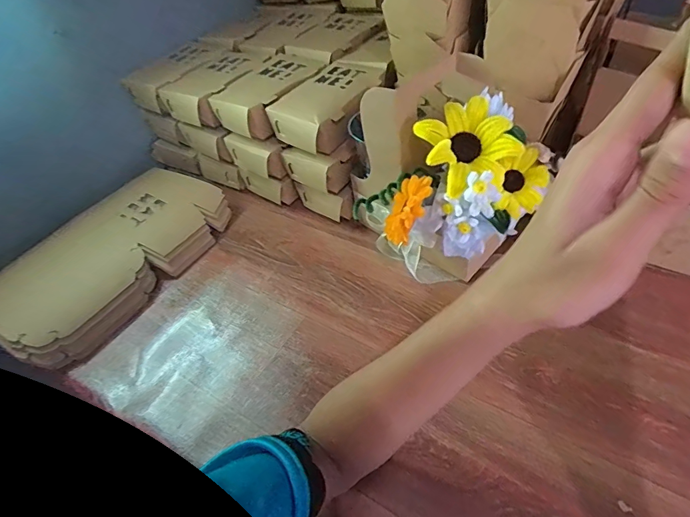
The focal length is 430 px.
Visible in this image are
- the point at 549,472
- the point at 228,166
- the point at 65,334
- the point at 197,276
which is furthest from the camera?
the point at 228,166

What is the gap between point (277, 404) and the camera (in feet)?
1.51

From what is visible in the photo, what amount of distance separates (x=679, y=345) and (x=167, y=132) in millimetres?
758

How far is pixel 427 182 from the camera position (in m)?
0.43

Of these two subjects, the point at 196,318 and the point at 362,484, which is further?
the point at 196,318

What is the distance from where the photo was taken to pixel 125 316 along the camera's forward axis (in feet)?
1.83

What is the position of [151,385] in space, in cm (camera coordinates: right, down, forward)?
(-21.5, 14.2, 49.7)

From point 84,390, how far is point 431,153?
17.99 inches

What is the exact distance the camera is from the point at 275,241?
0.62 metres

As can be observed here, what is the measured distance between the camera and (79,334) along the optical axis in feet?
1.73

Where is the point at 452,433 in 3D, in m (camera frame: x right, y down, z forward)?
(0.102, 0.166, 0.402)

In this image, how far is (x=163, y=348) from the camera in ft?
1.73

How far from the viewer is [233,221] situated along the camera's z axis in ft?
2.16

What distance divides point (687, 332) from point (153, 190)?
27.78 inches

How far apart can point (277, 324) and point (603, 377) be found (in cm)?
36.0

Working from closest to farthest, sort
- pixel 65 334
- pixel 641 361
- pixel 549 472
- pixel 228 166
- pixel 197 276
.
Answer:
pixel 549 472
pixel 641 361
pixel 65 334
pixel 197 276
pixel 228 166

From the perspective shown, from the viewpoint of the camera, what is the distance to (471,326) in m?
0.23

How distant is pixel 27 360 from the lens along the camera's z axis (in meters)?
0.50

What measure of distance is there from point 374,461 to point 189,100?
1.783 feet

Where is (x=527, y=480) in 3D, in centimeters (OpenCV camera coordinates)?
(16.0, 19.4, 36.5)

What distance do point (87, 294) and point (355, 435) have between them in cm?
39.2

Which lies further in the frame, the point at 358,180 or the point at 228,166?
the point at 228,166

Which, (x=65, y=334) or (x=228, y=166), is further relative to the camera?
(x=228, y=166)
